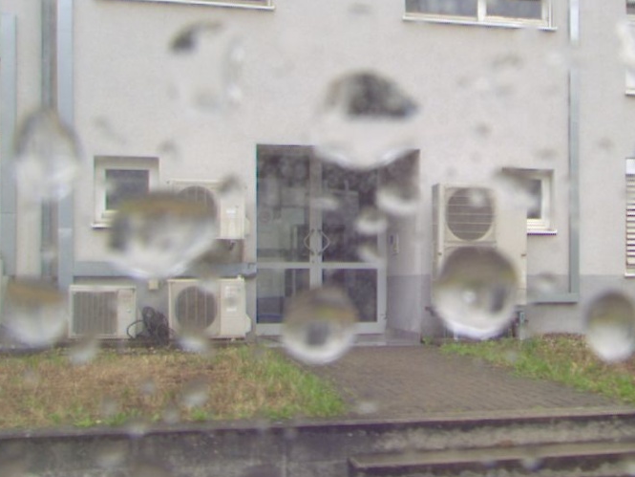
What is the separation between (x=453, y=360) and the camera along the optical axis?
8759 millimetres

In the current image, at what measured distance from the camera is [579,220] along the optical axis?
11.2 m

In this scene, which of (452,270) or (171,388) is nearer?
(171,388)

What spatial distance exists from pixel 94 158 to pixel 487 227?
4393 mm

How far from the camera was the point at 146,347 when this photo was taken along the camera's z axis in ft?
32.1

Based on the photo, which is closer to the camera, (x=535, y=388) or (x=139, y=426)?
(x=139, y=426)

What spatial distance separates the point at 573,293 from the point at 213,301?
4371 mm

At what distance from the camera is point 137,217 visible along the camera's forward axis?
1057 cm

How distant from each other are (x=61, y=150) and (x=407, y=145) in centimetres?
382

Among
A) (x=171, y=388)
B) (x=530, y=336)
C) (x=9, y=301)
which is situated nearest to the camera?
(x=171, y=388)

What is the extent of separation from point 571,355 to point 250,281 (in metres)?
3.65

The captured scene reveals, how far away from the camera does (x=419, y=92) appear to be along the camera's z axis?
11.0m

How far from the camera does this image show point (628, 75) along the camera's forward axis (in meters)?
11.6

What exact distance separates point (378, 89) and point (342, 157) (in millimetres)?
1805

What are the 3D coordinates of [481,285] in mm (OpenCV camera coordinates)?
(1888, 511, 10569)

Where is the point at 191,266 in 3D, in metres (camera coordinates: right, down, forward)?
(-1.36, 0.30, 10.41)

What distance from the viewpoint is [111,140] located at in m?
10.4

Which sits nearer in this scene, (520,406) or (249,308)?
(520,406)

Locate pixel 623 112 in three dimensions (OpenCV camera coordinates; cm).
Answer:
(380, -151, 1144)

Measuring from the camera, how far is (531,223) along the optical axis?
11197 millimetres

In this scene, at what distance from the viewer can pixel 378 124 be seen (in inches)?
430

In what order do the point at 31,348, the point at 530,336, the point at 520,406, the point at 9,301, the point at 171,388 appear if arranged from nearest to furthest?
the point at 520,406 → the point at 171,388 → the point at 31,348 → the point at 9,301 → the point at 530,336

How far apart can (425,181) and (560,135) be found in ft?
5.97
